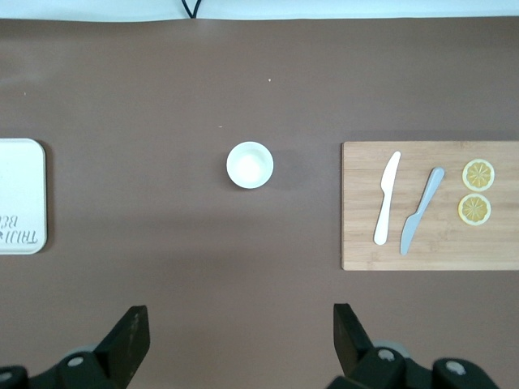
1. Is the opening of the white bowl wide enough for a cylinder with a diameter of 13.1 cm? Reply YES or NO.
NO
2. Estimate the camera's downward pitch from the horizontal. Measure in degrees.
88°
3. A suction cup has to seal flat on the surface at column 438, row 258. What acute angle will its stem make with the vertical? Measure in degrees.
1°
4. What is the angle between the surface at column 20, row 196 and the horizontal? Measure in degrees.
0°
